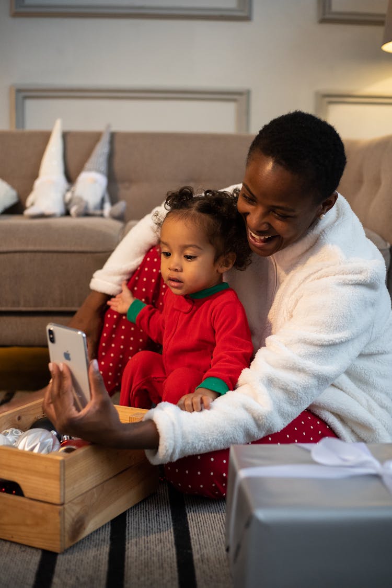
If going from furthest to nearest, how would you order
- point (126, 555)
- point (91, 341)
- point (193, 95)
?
1. point (193, 95)
2. point (91, 341)
3. point (126, 555)

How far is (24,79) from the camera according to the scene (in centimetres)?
302

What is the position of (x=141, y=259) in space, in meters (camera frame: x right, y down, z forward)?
(-0.13, -0.08, 1.47)

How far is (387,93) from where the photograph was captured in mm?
3133

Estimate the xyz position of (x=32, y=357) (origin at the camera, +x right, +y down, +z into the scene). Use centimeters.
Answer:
(-47, 18, 179)

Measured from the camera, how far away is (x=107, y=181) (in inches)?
90.5

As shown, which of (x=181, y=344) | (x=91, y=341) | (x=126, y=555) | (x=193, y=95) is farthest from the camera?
(x=193, y=95)

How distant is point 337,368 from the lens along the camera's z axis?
101 cm

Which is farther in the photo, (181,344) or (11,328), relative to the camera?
(11,328)

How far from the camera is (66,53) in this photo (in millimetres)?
3002

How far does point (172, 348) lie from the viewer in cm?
119

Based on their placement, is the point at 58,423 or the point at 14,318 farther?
the point at 14,318

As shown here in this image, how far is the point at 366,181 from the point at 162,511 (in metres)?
1.30

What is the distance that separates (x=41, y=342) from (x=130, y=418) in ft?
2.36

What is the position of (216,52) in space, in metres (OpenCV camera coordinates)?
(0.10, -1.18, 3.02)

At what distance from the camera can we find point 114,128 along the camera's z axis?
308cm

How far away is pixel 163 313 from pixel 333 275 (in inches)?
15.6

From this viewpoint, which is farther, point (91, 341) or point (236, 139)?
point (236, 139)

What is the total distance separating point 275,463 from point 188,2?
8.93 feet

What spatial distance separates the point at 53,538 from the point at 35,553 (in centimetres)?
4

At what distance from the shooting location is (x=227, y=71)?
3.05 m

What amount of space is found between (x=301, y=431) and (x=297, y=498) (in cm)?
41

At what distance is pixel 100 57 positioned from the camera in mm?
3006
